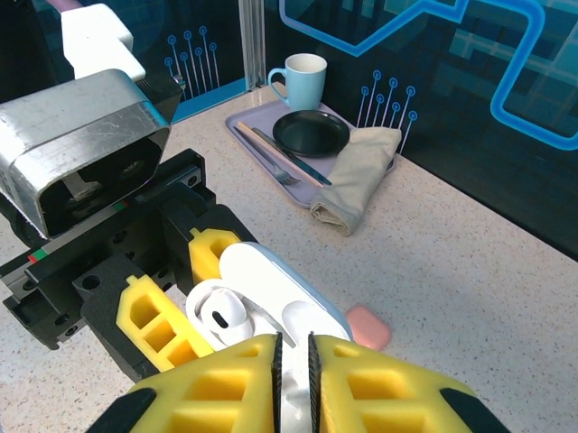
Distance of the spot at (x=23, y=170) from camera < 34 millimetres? No
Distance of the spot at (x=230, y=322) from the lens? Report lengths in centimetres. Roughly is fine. 13 centimetres
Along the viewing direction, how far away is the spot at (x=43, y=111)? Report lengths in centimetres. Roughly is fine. 9 centimetres
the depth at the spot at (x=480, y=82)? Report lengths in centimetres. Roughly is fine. 52 centimetres
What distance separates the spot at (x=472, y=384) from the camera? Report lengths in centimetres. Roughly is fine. 41 centimetres
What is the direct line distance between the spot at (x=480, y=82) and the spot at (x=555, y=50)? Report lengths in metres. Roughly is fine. 0.10 metres
